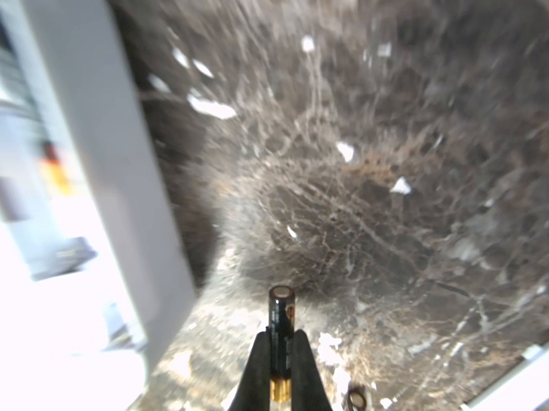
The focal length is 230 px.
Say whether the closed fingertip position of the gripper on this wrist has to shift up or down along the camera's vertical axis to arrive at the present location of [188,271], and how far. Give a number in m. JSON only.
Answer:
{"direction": "up", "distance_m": 0.024}

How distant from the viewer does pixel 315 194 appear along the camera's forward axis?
0.331 ft

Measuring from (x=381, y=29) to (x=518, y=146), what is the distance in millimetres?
71

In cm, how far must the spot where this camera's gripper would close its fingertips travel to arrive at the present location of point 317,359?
3.9

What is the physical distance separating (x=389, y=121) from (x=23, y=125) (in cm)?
11.8

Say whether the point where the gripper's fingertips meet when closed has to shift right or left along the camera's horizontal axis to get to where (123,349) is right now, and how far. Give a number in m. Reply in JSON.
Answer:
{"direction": "left", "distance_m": 0.048}

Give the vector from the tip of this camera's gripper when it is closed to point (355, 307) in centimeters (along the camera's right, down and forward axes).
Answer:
(3.8, -0.6, 1.7)

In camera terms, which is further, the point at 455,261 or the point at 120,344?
the point at 455,261

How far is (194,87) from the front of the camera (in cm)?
9.4

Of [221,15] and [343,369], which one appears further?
[343,369]

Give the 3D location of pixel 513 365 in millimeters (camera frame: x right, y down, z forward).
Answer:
(123, 76, 114)

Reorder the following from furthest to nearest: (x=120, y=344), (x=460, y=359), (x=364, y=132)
(x=460, y=359)
(x=364, y=132)
(x=120, y=344)

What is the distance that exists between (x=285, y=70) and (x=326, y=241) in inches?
2.71

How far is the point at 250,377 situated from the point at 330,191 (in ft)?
0.229

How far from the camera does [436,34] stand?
86 mm

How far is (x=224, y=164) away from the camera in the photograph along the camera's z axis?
0.100 meters

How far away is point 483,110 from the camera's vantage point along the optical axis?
0.298ft

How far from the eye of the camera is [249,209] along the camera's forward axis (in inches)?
4.08

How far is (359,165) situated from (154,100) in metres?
0.088

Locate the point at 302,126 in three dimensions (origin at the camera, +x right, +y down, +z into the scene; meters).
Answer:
(0.011, -0.030, 0.095)

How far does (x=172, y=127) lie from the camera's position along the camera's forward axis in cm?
9.8

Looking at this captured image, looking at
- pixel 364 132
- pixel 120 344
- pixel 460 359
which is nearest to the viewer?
pixel 120 344

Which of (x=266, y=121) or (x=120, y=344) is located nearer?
(x=120, y=344)

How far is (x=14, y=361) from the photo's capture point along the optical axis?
0.230ft

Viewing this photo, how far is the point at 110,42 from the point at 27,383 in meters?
0.109

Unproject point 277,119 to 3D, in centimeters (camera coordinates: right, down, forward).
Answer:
(0.1, -3.3, 9.5)

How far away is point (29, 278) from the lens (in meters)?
0.067
